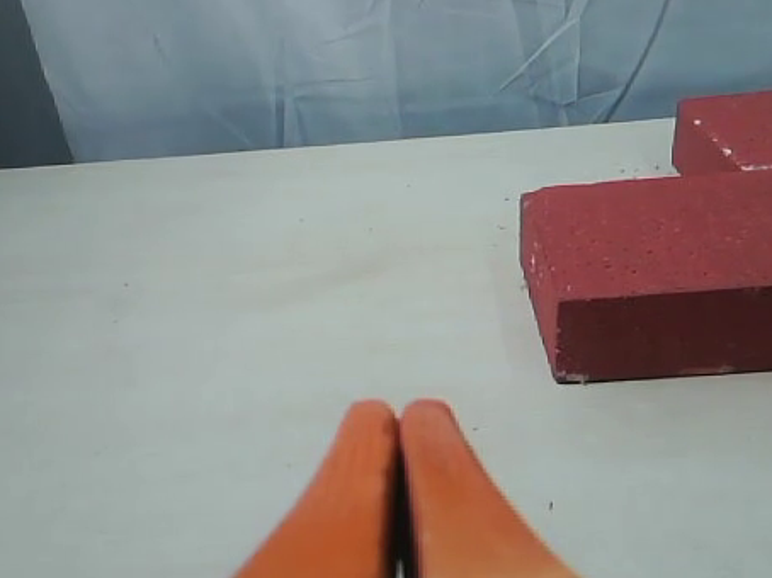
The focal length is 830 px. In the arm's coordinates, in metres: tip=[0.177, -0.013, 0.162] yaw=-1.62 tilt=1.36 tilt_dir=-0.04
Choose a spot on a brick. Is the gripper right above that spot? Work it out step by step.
Brick: at (715, 272)
Spot straight below the gripper: below the image
Error right in the image ~ 0.147 m
Error up in the image ~ 0.246 m
Image right, in the arm's axes = (cos(yaw), sin(yaw)) = (cos(-1.62), sin(-1.62)) = (-0.049, -0.999)
Image up, in the arm's axes = (-sin(yaw), cos(yaw)) = (0.999, -0.049)
Move = error right * image right + error up * image up = 0.147 * (-0.049, -0.999) + 0.246 * (0.999, -0.049) = (0.239, -0.159) m
New position = tip + move = (0.177, -0.013) + (0.239, -0.159) = (0.416, -0.172) m
Length of the move = sqrt(0.239**2 + (-0.159)**2) = 0.287 m
Lined up (within 0.02 m)? 0.287 >= 0.02, so no
